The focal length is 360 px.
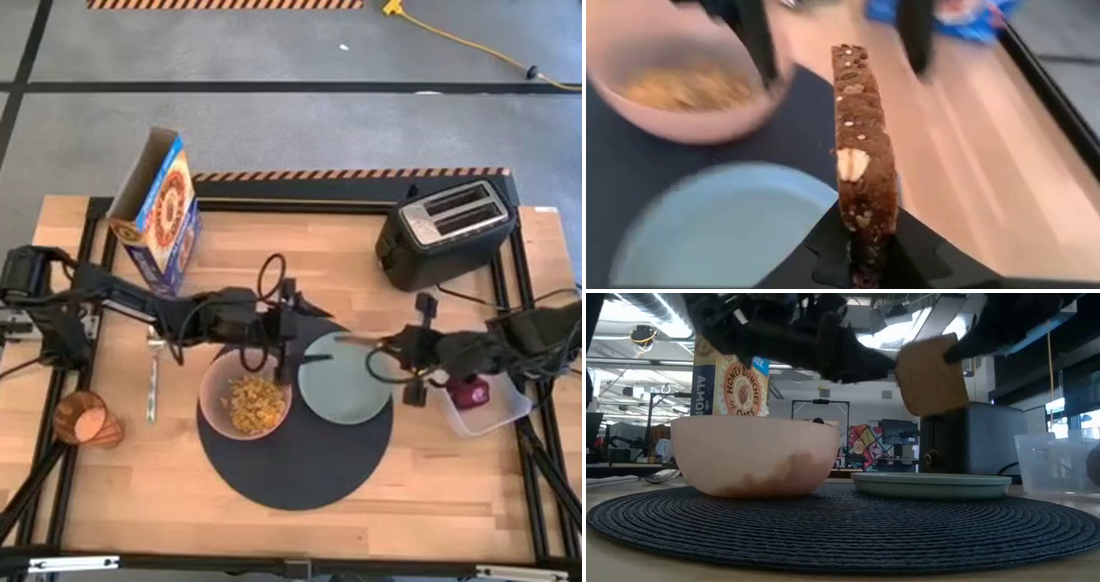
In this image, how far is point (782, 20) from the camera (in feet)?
1.520

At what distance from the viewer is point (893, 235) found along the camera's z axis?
79 millimetres

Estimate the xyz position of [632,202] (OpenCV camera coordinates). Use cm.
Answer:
(-16.4, 4.5, 26.2)

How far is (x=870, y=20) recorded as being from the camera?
0.515 meters

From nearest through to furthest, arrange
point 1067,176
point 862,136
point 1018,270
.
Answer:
point 862,136 → point 1018,270 → point 1067,176

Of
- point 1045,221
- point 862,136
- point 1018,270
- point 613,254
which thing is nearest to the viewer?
point 862,136

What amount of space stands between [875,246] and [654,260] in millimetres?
215

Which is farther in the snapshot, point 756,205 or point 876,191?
point 756,205

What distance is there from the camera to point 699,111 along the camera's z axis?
297 millimetres

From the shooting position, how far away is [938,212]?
13.22 inches

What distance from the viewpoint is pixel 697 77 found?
1.108 feet

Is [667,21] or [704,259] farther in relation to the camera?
[667,21]

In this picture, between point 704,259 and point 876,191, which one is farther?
point 704,259

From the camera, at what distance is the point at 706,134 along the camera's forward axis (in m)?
0.280

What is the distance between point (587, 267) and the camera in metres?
0.226

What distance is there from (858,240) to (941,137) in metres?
0.335

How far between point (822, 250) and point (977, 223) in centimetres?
30.4

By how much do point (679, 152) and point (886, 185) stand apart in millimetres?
267

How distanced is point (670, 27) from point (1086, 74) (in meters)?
2.630

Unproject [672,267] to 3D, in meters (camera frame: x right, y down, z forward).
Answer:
(-0.121, 0.087, 0.240)

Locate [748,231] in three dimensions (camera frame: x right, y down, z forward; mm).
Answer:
(-74, 68, 271)

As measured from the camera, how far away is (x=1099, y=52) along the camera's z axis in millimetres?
2567

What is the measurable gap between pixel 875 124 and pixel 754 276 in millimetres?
200
